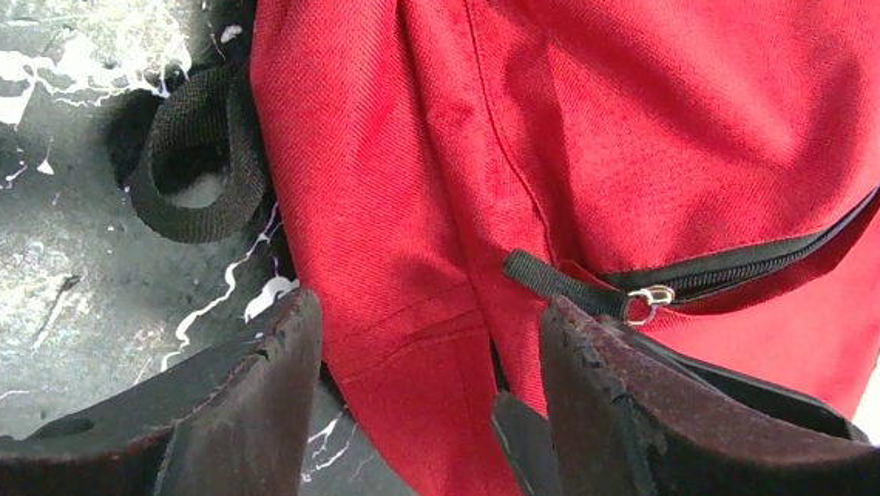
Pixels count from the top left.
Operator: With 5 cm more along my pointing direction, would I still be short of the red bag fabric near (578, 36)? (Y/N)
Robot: Y.
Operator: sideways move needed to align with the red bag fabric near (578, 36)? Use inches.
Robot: Right 1.9 in.
